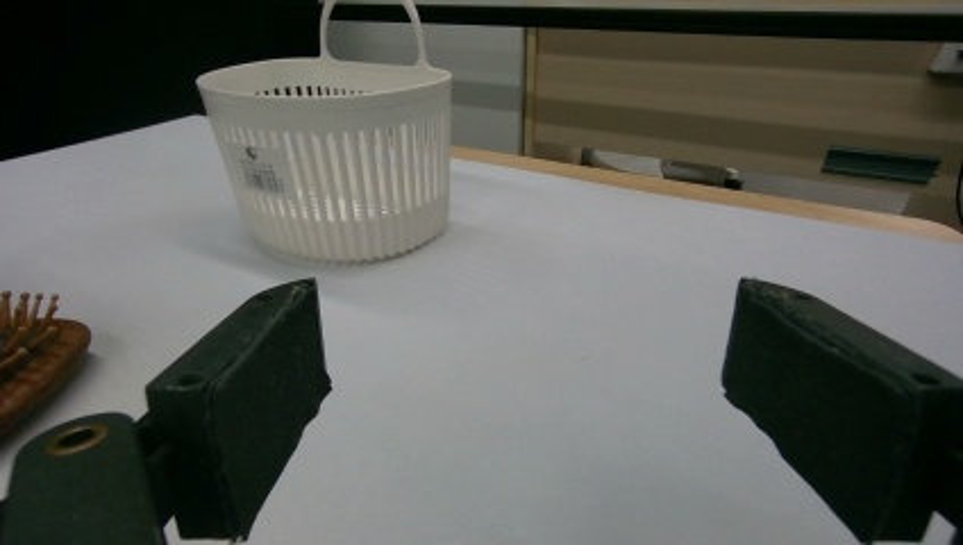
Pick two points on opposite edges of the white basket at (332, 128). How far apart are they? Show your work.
Real size ≈ 13.9 cm
Opposite edges: (227, 172), (449, 98)
Apparent size = sqrt((449 - 227)^2 + (172 - 98)^2) = 234 px
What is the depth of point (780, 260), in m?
0.302
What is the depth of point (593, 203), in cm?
38.1
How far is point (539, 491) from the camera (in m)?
0.167
